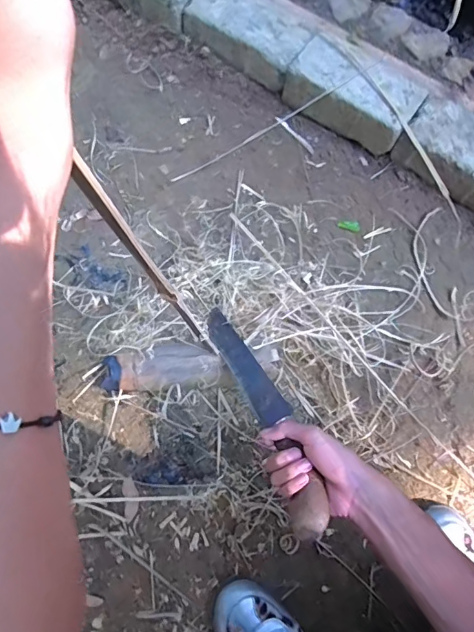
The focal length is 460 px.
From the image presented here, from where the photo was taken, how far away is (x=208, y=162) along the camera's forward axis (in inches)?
31.25

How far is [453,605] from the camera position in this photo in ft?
1.181

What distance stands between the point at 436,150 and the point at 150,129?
1.534 ft

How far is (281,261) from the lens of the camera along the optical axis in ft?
2.399

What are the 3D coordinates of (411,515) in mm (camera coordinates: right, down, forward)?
(158, 182, 408)

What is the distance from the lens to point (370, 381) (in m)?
0.668

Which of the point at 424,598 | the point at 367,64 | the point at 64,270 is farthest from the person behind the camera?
the point at 367,64

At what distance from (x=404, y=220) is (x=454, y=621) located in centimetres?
59.8

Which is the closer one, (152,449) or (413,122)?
(152,449)

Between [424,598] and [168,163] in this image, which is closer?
[424,598]

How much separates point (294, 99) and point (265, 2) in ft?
0.549

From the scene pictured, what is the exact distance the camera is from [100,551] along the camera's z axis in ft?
1.831

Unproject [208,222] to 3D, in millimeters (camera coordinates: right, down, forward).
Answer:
(-48, -150, 753)

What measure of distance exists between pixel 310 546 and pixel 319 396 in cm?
20.3

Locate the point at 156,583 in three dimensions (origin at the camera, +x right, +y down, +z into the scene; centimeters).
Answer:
(-10.3, 34.2, 54.9)

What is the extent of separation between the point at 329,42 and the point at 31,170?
2.636ft

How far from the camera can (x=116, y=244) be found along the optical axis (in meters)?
0.725

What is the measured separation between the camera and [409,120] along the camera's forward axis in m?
0.761

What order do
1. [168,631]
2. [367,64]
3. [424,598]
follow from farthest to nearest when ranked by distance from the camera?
[367,64] → [168,631] → [424,598]

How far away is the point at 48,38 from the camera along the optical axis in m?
0.140

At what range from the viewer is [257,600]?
0.523 m

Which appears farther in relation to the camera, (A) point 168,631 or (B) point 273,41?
(B) point 273,41

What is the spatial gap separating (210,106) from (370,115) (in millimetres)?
271
